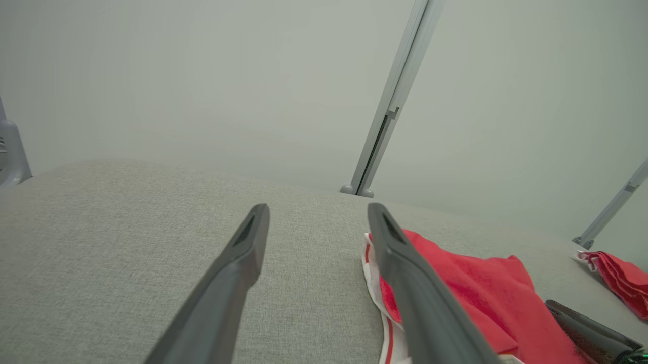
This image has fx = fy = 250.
If you stretched a string from the spot at (206, 149) straight to the garment at pixel (455, 272), how long would it be?
[A] 68.1 cm
[B] 100.1 cm
Answer:
A
Find the distance between the spot at (160, 174) and the spot at (225, 344).
[A] 26.9 cm
[B] 37.7 cm
[C] 19.2 cm
[D] 13.7 cm
Answer:
B
Guess how far the garment at pixel (455, 272) is from the lens.
[A] 39.8 cm
[B] 23.3 cm
[C] 68.1 cm
[D] 116.3 cm
Answer:
B
Could you estimate how much farther the spot at (326, 21) is from the camera than the spot at (160, 174)?
[A] 13.4 cm
[B] 21.7 cm
[C] 57.3 cm
[D] 35.3 cm
Answer:
B
Compute the norm of the vector from the spot at (329, 74) to the spot at (389, 157).
[A] 30.0 cm
[B] 10.4 cm
[C] 17.7 cm
[D] 50.8 cm
Answer:
A
